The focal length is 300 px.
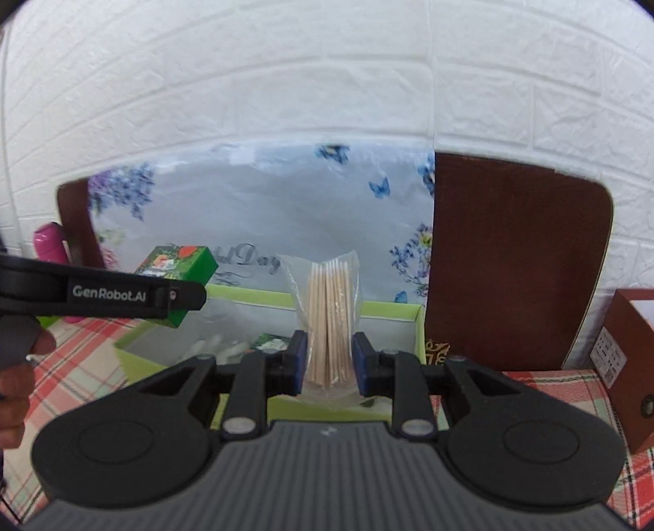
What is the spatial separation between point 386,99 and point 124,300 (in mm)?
263

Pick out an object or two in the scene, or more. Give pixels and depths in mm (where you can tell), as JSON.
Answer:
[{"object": "brown cardboard box", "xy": [629, 360]}, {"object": "dark brown rounded board", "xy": [515, 261], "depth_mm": 263}]

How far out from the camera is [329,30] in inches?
9.04

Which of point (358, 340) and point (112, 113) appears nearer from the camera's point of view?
point (358, 340)

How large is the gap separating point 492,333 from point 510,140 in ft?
0.681

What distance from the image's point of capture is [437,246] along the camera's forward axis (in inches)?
10.96

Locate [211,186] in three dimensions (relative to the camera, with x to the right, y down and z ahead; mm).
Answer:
(-125, -84, 305)

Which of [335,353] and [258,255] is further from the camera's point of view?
[258,255]

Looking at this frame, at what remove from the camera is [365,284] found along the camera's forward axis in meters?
0.312

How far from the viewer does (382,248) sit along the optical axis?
0.956 ft

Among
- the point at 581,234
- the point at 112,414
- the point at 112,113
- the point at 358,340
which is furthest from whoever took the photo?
the point at 112,113

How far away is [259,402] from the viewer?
0.067m

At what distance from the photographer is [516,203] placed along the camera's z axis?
0.241m

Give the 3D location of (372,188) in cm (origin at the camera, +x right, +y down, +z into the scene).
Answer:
(4.1, -6.9, 26.9)

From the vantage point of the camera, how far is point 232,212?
1.026 feet

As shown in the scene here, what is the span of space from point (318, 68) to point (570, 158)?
0.270 meters

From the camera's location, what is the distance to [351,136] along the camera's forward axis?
0.900 feet

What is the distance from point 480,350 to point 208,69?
448mm
